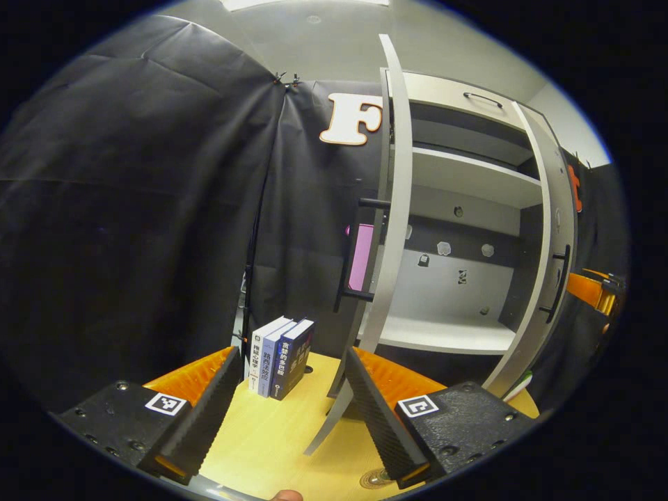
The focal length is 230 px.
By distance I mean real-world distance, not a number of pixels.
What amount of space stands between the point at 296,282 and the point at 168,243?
461 millimetres

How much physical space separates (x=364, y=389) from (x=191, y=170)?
1.999 ft

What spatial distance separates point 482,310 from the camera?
0.595m

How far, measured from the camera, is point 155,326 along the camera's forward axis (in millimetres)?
418

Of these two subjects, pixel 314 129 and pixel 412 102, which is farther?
pixel 314 129

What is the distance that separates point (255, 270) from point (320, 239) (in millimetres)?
259

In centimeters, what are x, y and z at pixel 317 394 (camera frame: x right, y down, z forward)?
(-2.7, 47.9, 52.9)

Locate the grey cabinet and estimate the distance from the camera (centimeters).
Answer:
(464, 327), 50.6 centimeters

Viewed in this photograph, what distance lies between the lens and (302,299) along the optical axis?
31.00 inches

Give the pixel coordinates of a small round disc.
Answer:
(374, 479)

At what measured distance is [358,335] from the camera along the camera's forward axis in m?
0.414

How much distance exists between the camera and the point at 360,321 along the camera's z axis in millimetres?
412

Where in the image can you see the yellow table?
(269,438)

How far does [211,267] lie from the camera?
1.919 ft

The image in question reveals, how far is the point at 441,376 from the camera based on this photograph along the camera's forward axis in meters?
0.508

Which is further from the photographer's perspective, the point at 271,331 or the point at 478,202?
the point at 478,202

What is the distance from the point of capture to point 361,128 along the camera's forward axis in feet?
2.350

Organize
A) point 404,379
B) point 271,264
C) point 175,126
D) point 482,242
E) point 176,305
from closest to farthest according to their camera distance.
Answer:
point 404,379
point 175,126
point 176,305
point 482,242
point 271,264

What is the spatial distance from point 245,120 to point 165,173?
0.368 m

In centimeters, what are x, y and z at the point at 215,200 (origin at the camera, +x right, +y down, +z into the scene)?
(-33.1, -16.5, 55.3)
